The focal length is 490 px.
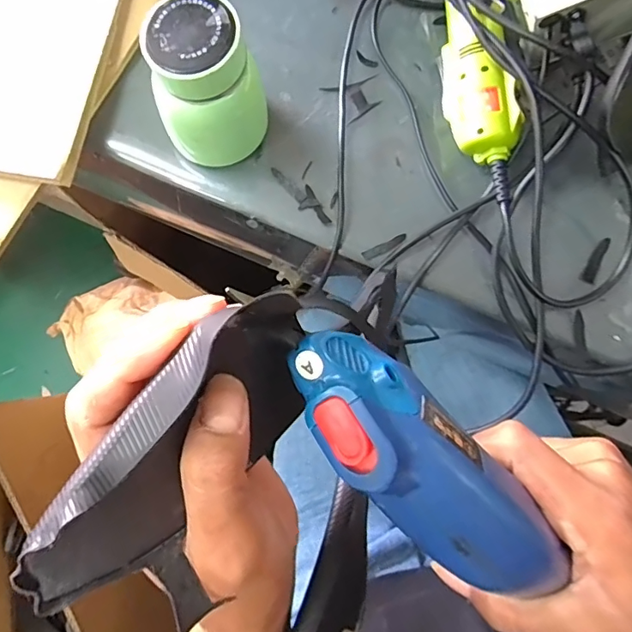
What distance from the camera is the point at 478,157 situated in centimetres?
36.9

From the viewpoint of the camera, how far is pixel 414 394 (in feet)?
0.619

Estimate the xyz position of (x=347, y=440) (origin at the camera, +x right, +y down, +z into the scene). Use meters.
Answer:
(0.009, 0.038, 0.170)

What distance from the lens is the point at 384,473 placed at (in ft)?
0.555

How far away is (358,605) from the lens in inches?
10.46

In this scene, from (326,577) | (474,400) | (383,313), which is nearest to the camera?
(326,577)

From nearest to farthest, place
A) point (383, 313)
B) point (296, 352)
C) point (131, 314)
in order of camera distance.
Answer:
point (296, 352)
point (383, 313)
point (131, 314)

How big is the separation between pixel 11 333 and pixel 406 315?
113.8cm

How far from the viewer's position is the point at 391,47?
39.5 centimetres

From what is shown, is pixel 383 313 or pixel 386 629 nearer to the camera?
pixel 383 313

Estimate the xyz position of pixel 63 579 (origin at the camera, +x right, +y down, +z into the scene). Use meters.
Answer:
(-0.074, 0.073, 0.148)

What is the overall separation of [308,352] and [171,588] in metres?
0.080

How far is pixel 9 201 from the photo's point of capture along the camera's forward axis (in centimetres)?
35.0

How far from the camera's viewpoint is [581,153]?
0.391m

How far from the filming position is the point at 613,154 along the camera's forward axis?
0.343 meters

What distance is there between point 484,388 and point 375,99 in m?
0.302

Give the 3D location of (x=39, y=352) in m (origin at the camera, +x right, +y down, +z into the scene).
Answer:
(-0.724, 0.087, 1.227)

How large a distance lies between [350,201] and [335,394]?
24.1 cm

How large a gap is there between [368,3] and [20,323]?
1.212 meters

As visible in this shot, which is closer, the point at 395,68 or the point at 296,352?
the point at 296,352

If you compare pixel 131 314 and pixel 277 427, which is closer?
pixel 277 427

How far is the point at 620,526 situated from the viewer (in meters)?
0.206

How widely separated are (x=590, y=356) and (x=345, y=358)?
0.277 metres
